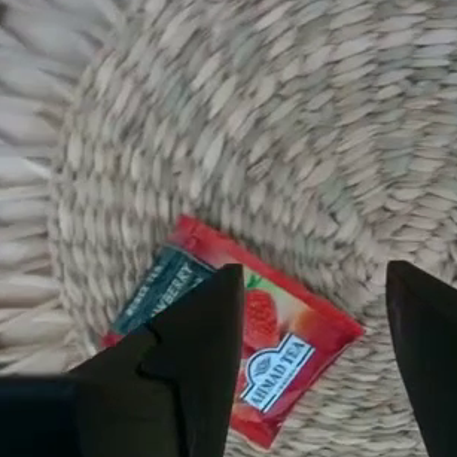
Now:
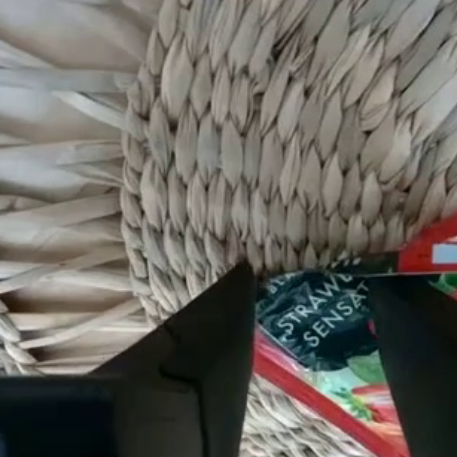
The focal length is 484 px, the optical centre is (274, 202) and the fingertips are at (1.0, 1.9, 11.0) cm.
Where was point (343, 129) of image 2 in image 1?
[164, 173]
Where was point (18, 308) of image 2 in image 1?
out of view
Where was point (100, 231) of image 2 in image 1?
[35, 245]
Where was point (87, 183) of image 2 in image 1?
[28, 212]
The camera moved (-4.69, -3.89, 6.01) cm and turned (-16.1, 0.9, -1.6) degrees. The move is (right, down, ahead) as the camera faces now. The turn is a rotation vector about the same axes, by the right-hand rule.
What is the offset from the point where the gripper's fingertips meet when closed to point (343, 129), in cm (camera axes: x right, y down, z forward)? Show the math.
In image 1: (164, 173)
Lens distortion: small
Corrected for the turn = (164, 173) rotated by (16.1, -0.9, 1.6) degrees = (152, 26)
Shift in x = 152 − 343 = -191 px
Pixels from centre = 152 − 274 = -122 px
Depth = (focal length × move right − pixels from centre × move ahead) ÷ shift = (484 × (-4.69) − (-122) × 6.01) ÷ (-191) = (-2269.96 − (-733.22)) ÷ (-191) = -1536.74 ÷ (-191) = 8.0 cm
Right of the camera = (x − centre x) × depth ÷ focal length = (343 − 274) × 8.0 ÷ 484 = 1.1 cm
Down from the camera = (y − centre y) × depth ÷ focal length = (129 − 202) × 8.0 ÷ 484 = -1.2 cm
Offset = (right, down, depth) − fingertips = (1.1, -1.2, 8.0) − (1.0, 1.9, 11.0) = (0.1, -3.1, -3.0) cm
Would closing now pinch that exact spot? no
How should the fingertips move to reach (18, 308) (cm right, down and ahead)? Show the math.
In image 1: out of view, so can't triangulate
Depth by eye ≈ 10.9 cm
Right of the camera = (x − centre x) × depth ÷ focal length = (18 − 274) × 10.9 ÷ 484 = -5.8 cm
Down from the camera = (y − centre y) × depth ÷ focal length = (308 − 202) × 10.9 ÷ 484 = 2.4 cm
Offset = (right, down, depth) − fingertips = (-5.8, 2.4, 10.9) − (1.0, 1.9, 11.0) = (-6.8, 0.5, -0.1) cm
Would closing now pinch that exact spot? no
